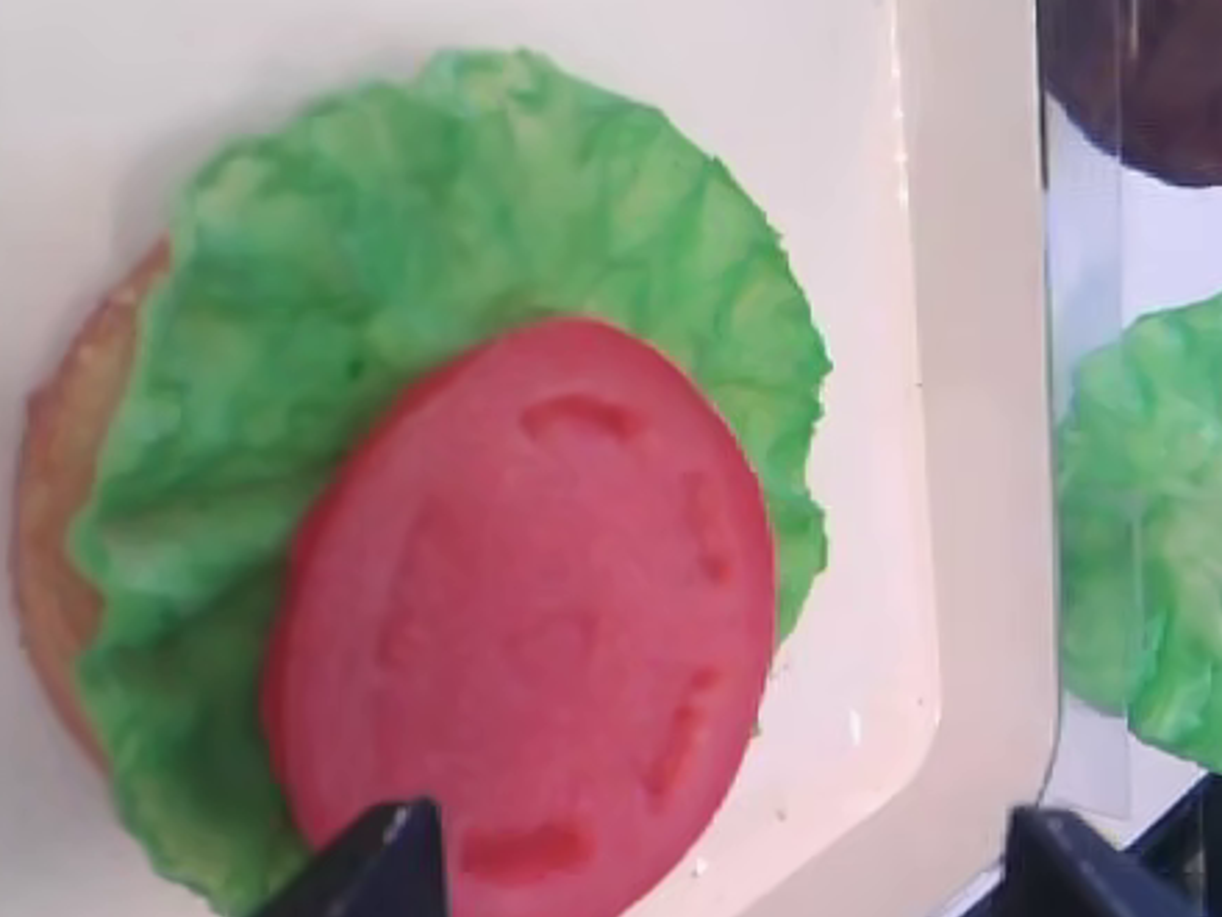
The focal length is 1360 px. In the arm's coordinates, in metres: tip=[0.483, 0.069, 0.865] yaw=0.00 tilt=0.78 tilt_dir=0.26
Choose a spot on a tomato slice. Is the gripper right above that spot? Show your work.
Tomato slice: at (523, 637)
Going straight down, the gripper lands at: (403, 723)
Error right in the picture ~ 0.017 m
Error up in the picture ~ 0.007 m
Picture right, in the arm's axes = (cos(yaw), sin(yaw)) = (cos(0.00), sin(0.00)) = (1.000, 0.000)
Picture up, in the arm's axes = (-sin(yaw), cos(yaw)) = (0.000, 1.000)
Move = error right * picture right + error up * picture up = 0.017 * (1.000, 0.000) + 0.007 * (0.000, 1.000) = (0.017, 0.007) m
Goal = tip + move = (0.483, 0.069) + (0.017, 0.007) = (0.500, 0.076) m
Length of the move = sqrt(0.017**2 + 0.007**2) = 0.018 m
Lined up (within 0.02 m)? 0.018 < 0.02, so yes
